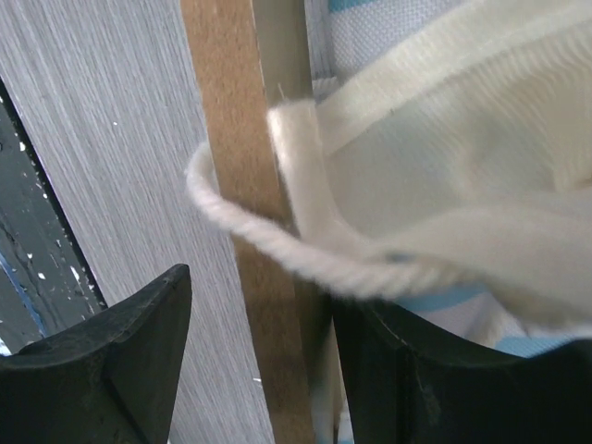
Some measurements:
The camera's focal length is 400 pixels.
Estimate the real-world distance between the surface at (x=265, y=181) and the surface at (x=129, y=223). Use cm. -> 18.6
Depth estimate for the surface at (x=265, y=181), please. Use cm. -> 7.5
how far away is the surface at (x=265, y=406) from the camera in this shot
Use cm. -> 29.4
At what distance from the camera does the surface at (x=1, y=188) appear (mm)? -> 236
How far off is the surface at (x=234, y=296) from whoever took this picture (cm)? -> 24.9
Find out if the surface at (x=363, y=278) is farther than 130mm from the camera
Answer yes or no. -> no
